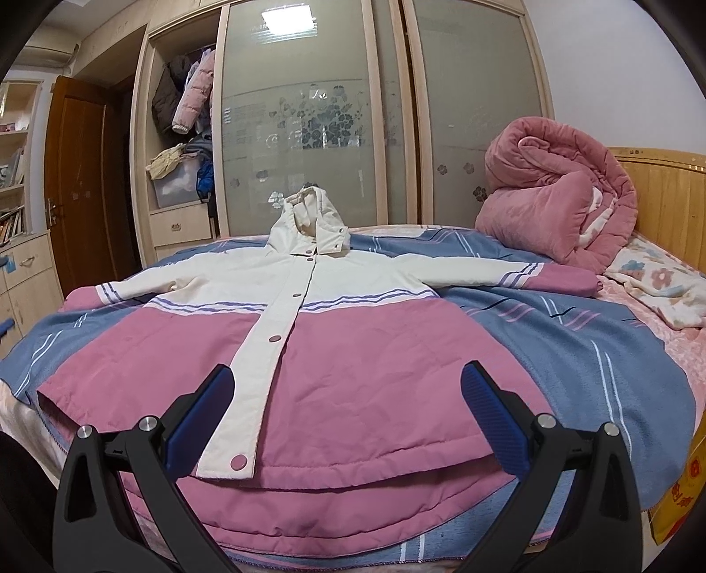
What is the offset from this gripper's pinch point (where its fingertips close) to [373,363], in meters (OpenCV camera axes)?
(0.022, 0.036, 0.125)

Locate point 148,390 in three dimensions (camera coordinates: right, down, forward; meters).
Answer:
(-0.195, 0.100, 0.198)

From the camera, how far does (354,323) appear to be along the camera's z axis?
0.336m

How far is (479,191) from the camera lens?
3.887 feet

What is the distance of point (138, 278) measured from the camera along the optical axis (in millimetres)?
461

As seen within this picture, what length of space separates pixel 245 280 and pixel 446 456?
0.481 meters

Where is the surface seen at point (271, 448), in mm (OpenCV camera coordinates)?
(-60, 123, 178)

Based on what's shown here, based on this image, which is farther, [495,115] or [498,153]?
[495,115]

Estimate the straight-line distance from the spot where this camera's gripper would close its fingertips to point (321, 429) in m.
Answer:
0.097

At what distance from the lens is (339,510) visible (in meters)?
0.140

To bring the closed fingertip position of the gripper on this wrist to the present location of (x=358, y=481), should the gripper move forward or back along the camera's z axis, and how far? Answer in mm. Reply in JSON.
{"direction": "forward", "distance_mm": 23}

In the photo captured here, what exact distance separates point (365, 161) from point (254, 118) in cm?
57.5

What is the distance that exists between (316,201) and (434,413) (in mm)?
694

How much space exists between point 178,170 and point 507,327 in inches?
62.48

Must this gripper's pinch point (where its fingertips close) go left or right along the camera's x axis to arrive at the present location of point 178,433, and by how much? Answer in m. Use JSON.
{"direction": "left", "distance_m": 0.052}

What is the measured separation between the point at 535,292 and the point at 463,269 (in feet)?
0.478

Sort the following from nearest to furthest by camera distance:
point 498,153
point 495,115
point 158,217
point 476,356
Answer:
point 476,356, point 498,153, point 495,115, point 158,217

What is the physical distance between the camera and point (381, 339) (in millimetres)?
295

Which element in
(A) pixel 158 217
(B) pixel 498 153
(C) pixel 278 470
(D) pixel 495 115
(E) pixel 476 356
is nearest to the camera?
(C) pixel 278 470

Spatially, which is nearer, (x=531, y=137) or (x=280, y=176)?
(x=531, y=137)

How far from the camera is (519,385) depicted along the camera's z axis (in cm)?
19.4

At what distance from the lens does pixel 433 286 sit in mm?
459

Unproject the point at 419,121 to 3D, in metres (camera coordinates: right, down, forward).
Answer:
(0.329, -0.776, 1.068)

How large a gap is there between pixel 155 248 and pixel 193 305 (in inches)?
50.44

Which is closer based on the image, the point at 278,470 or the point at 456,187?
the point at 278,470

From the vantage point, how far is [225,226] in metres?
1.223

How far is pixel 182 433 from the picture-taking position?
0.062 m
